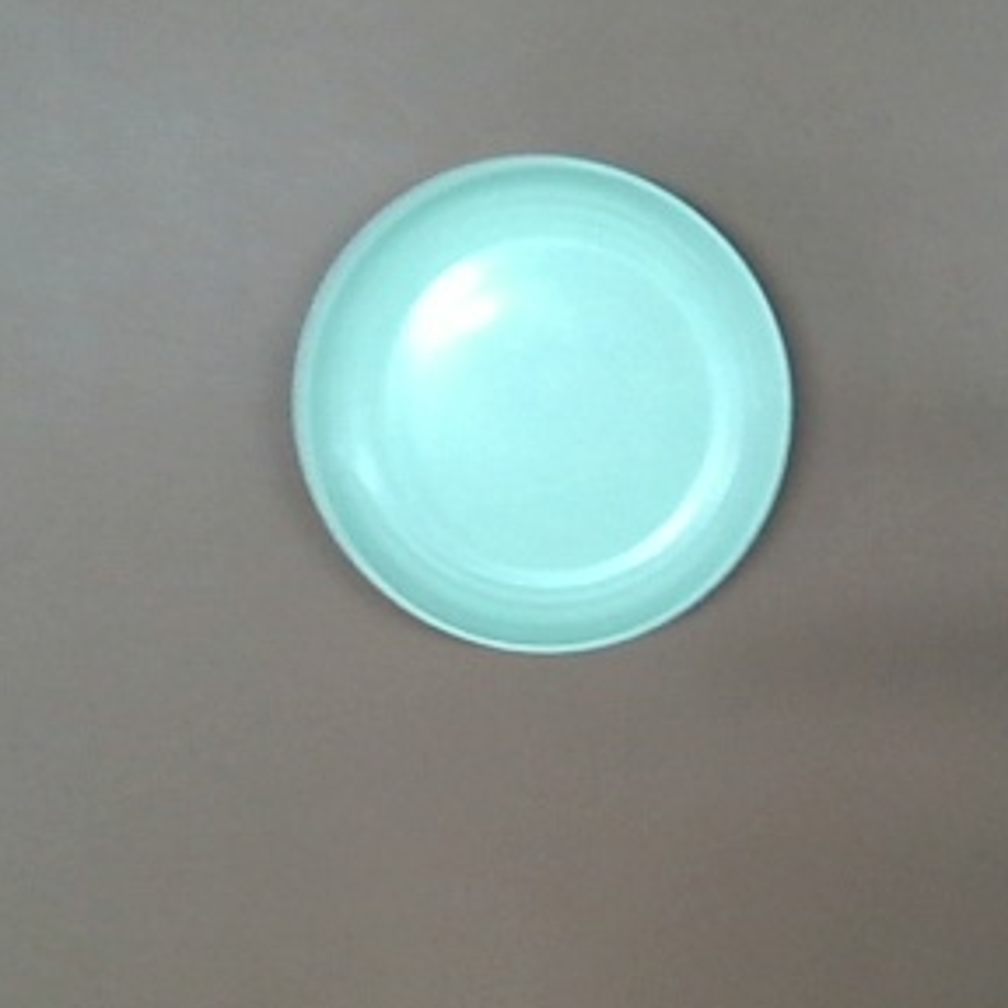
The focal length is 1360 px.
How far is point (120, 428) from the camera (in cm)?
57.3
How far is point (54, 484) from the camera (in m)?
0.58
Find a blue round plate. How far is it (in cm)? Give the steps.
Pixel: (540, 365)
Edge pixels: (295, 404), (789, 404)
Size in the image = 789 − 295 = 494 px
Actual size ≈ 20.0 cm
Depth = focal length × actual size ÷ size in the image = 1360 × 20.0 ÷ 494 = 55.1 cm
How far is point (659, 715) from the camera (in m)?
0.60
